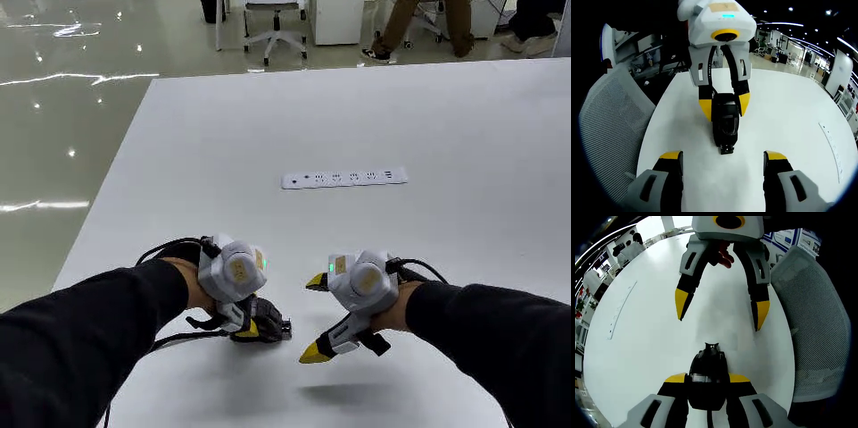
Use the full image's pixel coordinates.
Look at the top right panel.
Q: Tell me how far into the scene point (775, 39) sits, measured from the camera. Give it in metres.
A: 3.484 metres
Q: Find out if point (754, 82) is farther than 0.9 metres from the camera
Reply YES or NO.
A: NO
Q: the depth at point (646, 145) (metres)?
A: 0.164 metres
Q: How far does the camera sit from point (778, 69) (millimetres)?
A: 2667 millimetres
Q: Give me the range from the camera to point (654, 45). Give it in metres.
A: 0.811 metres
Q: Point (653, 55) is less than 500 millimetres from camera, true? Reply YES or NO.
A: NO
